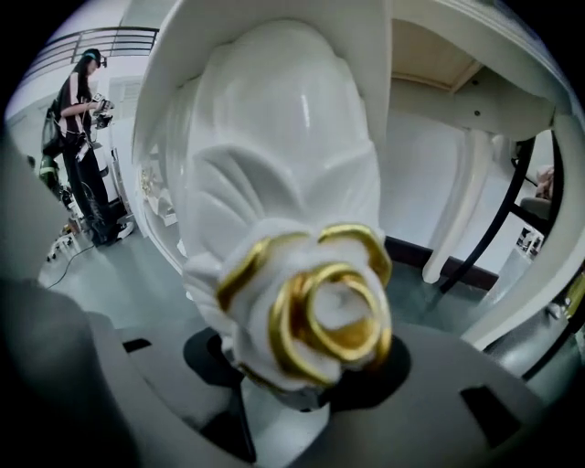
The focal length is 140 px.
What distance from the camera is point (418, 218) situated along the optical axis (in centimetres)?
42.3

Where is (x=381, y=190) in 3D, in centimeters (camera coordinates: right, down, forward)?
(33.1, -17.2, 45.6)

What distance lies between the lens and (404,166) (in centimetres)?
37.4

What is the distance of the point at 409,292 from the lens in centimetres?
43.1

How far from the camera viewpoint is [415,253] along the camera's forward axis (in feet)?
1.541

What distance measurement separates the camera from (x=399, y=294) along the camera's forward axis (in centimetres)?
43.8

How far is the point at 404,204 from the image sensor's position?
1.417 ft

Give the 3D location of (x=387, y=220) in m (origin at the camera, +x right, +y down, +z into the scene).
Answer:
(0.376, -0.062, 0.494)

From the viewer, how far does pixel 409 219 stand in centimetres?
44.5

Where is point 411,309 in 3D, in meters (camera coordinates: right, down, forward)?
(0.450, 0.279, 0.394)

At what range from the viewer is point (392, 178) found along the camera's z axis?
16.34 inches

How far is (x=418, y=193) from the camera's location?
0.387 m
